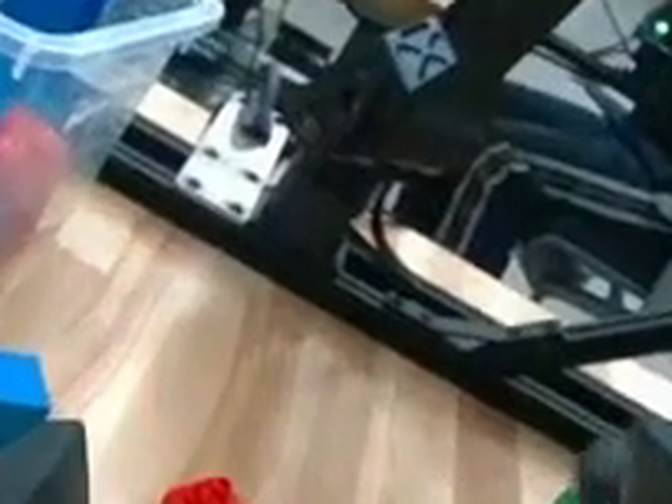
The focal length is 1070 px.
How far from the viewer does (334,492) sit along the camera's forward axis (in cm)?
52.3

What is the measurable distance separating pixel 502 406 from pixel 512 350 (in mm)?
38

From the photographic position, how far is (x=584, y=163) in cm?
198.4

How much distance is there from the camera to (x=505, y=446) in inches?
25.30

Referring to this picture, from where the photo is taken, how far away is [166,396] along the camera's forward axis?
512 millimetres

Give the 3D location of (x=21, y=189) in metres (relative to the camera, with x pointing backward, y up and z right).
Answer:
(-0.485, 0.029, -0.145)

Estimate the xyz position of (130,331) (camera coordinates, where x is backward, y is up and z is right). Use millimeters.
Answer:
(-542, -41, -106)

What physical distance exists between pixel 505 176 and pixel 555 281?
23.4 centimetres

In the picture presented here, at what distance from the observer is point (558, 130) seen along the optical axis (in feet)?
6.60

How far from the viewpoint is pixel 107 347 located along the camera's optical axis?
20.44 inches

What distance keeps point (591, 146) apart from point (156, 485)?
5.487 feet

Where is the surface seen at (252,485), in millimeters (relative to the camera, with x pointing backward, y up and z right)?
(-493, -109, -40)

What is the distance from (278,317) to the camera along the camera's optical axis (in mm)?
628

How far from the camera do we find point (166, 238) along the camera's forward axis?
63.4cm

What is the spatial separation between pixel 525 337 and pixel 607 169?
54.87 inches

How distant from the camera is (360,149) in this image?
24.11 inches
